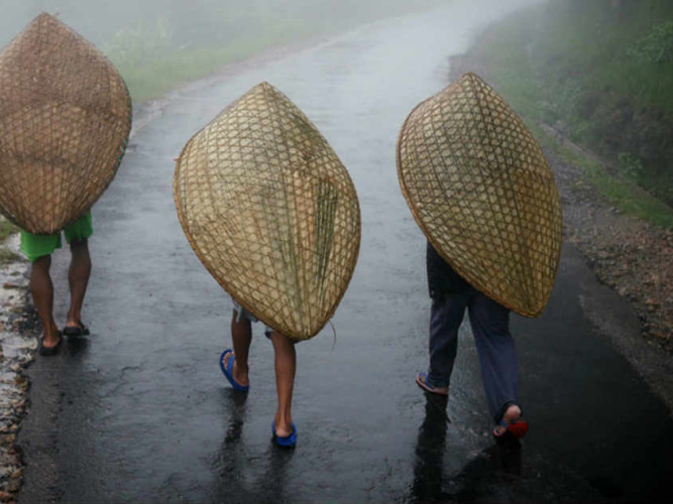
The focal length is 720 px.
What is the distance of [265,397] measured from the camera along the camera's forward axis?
12.4 feet

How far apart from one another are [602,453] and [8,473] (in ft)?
8.92

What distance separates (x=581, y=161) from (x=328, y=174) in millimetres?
6551

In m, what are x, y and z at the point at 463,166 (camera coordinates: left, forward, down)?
(-0.56, 3.24, -0.38)

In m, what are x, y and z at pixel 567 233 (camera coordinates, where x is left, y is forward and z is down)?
(-2.10, 6.74, -0.17)

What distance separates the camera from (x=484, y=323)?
3.53m

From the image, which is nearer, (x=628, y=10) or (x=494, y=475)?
(x=494, y=475)

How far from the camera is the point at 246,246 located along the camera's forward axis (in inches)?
118

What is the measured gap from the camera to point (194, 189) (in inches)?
125

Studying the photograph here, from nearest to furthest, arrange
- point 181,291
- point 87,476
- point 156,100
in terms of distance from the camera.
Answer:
point 87,476, point 181,291, point 156,100

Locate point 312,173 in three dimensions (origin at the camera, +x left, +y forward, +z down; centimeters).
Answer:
(11, 320, -35)

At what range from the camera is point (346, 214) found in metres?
3.23

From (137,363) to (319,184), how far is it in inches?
63.9

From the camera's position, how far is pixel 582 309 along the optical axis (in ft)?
16.9

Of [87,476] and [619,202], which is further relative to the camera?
[619,202]

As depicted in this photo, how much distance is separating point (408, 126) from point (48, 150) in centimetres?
182

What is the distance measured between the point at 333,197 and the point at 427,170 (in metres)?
0.44

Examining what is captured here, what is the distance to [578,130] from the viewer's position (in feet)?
33.7

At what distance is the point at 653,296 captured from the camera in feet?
17.6

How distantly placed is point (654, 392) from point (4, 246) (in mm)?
4657

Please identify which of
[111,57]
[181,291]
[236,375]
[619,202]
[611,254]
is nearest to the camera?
[236,375]

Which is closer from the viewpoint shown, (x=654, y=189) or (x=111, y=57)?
(x=654, y=189)

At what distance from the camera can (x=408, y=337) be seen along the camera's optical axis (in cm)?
465
